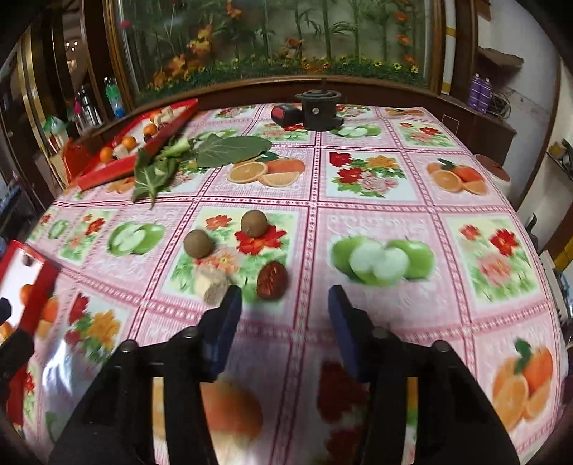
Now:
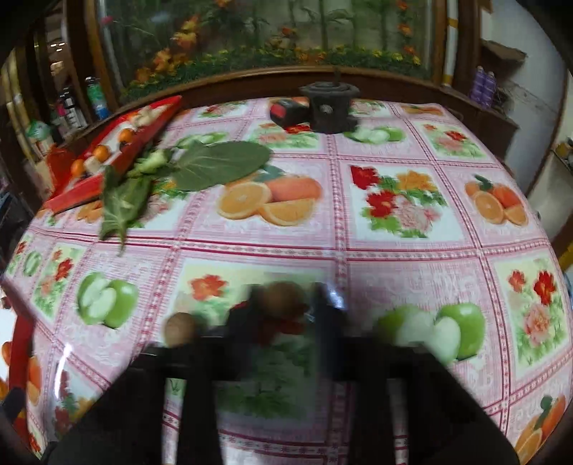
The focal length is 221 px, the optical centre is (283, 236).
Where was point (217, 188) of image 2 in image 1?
[229, 166]
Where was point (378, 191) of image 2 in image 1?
[348, 168]
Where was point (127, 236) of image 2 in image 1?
[157, 197]
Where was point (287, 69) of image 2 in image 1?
[293, 78]
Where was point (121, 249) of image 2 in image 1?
[152, 205]
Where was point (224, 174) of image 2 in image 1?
[234, 157]
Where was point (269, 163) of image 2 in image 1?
[269, 150]
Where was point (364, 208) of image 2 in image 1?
[335, 178]
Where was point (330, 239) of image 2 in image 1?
[306, 195]
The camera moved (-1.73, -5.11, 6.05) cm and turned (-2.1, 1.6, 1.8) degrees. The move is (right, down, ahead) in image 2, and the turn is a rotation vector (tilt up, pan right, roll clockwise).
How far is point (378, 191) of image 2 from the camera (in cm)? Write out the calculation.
Same point in image 1: (348, 168)
Lens distortion: too large to triangulate
Estimated depth ≈ 18.0 cm
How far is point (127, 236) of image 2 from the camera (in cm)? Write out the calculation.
Same point in image 1: (157, 197)
Lens distortion: too large to triangulate
Estimated depth ≈ 16.8 cm
